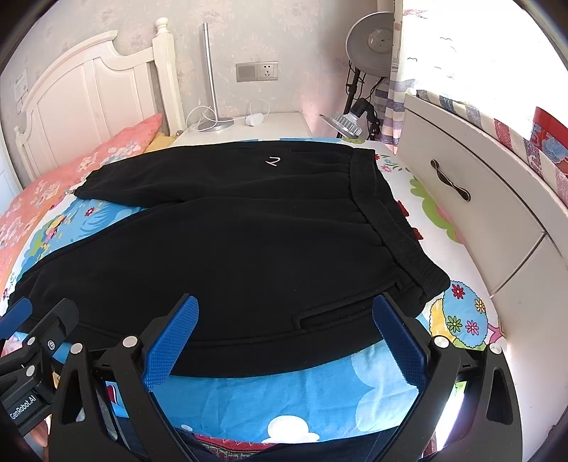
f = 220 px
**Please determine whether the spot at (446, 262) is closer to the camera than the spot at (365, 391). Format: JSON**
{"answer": false}

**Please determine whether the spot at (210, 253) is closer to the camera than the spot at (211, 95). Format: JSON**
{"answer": true}

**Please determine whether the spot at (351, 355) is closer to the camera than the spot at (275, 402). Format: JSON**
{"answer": false}

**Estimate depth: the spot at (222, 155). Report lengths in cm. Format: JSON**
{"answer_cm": 44.5}

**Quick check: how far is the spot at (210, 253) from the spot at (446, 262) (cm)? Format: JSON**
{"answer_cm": 33.2}

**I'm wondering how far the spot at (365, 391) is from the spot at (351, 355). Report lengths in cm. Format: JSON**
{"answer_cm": 4.1}

